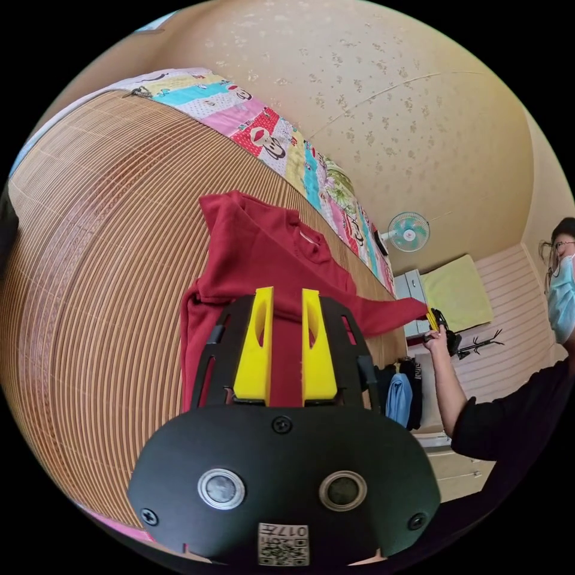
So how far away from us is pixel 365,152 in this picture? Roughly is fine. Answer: 36 inches.
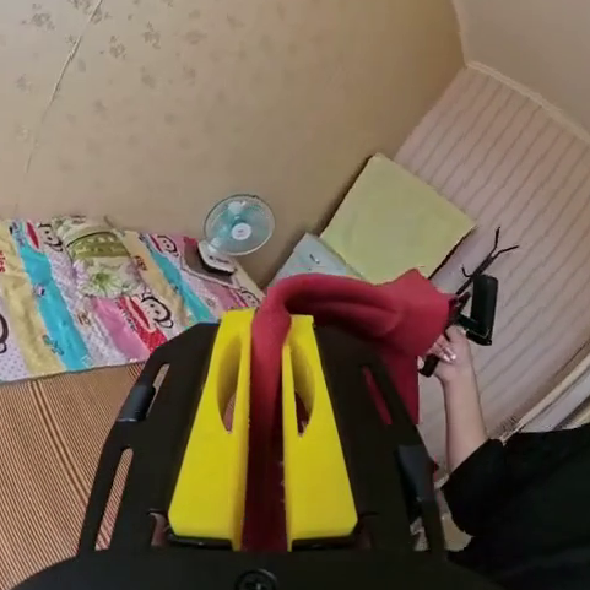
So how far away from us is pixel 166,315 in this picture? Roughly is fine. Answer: 54 inches.
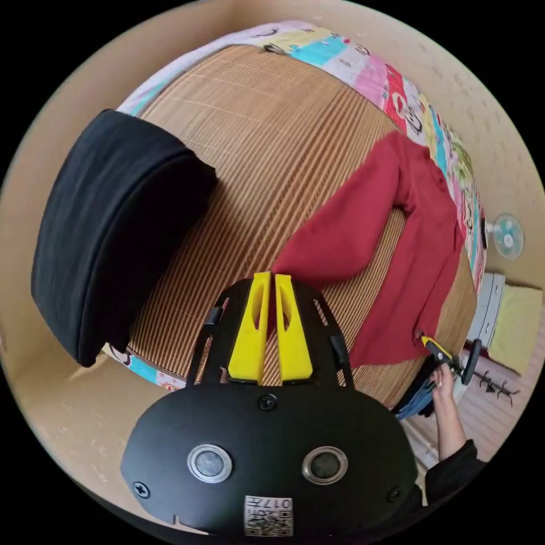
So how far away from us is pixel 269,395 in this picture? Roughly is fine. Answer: 2 inches.
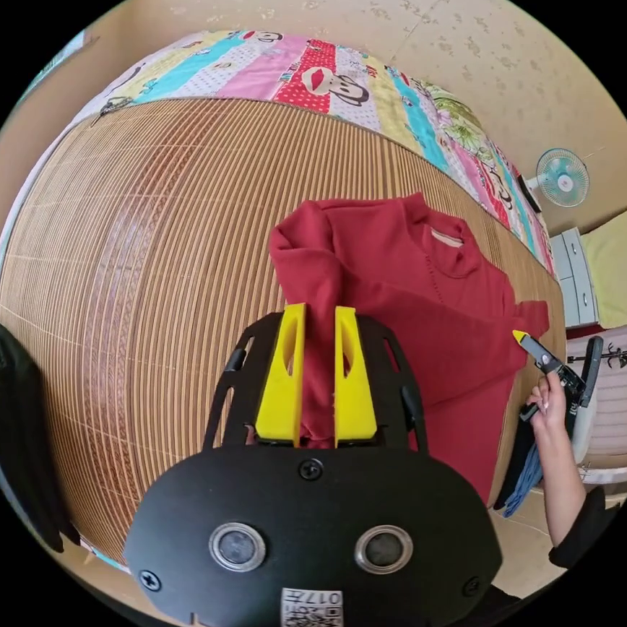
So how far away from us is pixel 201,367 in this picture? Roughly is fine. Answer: 7 inches.
